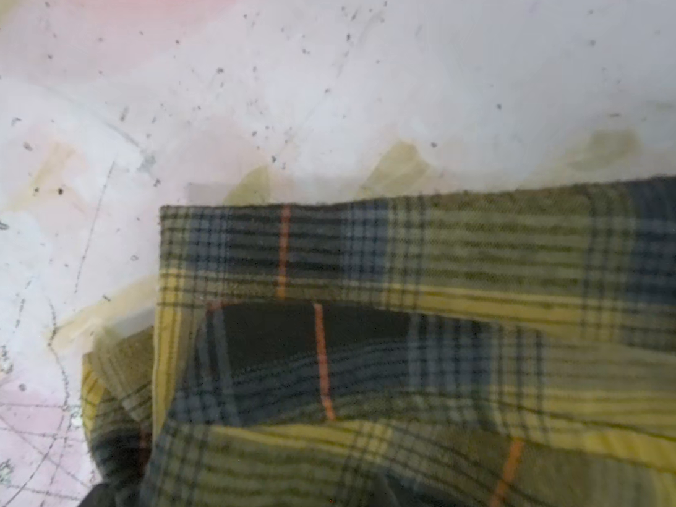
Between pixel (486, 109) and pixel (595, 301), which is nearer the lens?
Pixel (595, 301)

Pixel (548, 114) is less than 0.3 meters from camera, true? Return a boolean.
True

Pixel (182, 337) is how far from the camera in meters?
0.093 meters

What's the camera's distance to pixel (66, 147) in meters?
0.116 meters

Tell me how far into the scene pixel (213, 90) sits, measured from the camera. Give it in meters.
0.123 meters

